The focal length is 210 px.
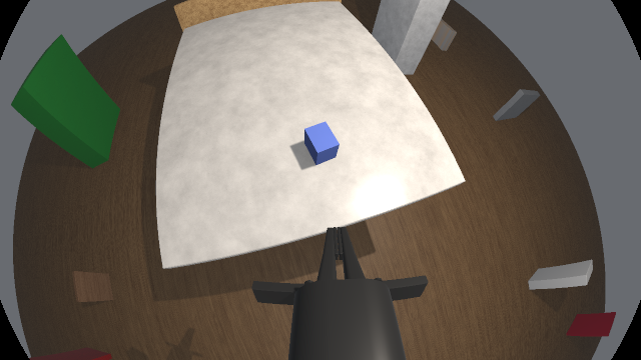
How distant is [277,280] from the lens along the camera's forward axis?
934 mm

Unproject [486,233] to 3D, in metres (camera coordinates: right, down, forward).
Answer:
(1.101, 0.356, 1.084)

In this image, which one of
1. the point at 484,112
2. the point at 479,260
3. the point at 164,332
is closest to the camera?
the point at 164,332

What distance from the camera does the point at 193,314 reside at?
815 mm

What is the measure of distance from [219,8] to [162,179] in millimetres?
790

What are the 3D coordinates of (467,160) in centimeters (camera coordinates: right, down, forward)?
(105.1, -14.0, 127.1)

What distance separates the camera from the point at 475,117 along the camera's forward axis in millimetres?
1448

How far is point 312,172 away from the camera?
0.442 metres

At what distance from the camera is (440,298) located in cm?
93.2

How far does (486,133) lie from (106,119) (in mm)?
3166

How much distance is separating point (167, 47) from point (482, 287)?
136.46 inches

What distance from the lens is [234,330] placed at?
0.814 metres

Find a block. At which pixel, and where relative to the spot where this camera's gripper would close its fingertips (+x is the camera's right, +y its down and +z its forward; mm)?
(321,143), offset (-11, -108, 248)

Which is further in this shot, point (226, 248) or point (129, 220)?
point (129, 220)

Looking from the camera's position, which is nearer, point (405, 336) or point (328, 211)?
point (328, 211)

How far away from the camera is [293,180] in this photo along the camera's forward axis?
432mm

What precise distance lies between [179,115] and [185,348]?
117.1 cm

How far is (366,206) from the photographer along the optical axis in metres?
0.423
